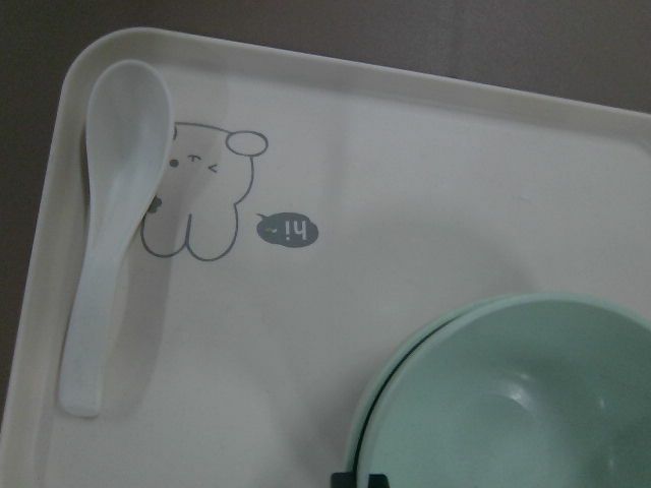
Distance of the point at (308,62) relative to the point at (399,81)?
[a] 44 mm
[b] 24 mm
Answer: [a]
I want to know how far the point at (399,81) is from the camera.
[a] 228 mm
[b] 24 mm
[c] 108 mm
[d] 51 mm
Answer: [a]
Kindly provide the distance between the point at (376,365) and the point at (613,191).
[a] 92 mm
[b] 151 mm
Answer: [b]
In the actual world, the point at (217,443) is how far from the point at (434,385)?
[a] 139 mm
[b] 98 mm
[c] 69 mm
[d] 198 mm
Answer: [b]
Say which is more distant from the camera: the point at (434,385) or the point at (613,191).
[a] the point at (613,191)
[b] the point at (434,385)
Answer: [a]
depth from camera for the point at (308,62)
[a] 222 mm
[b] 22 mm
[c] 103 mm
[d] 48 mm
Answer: [a]
